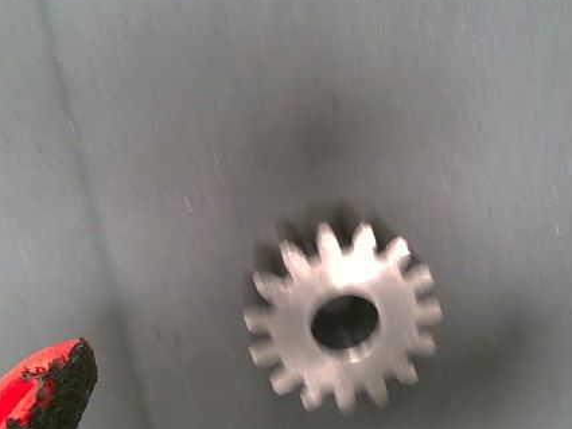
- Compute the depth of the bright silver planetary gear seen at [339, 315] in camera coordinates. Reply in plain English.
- Measured from the camera, the bright silver planetary gear seen at [339, 315] is 11.5 cm away.
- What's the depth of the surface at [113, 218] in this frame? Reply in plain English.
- The camera sees the surface at [113, 218] at a depth of 12.2 cm.
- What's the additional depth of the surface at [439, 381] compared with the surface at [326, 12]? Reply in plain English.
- The difference in camera distance, the surface at [439, 381] minus the surface at [326, 12], is 2.3 cm.
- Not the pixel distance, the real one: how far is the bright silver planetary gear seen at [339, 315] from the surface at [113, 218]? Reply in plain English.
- Going straight from the bright silver planetary gear seen at [339, 315] to the surface at [113, 218] covers 5.6 cm.
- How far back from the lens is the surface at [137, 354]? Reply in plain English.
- In this image, the depth of the surface at [137, 354] is roughly 13.1 cm.
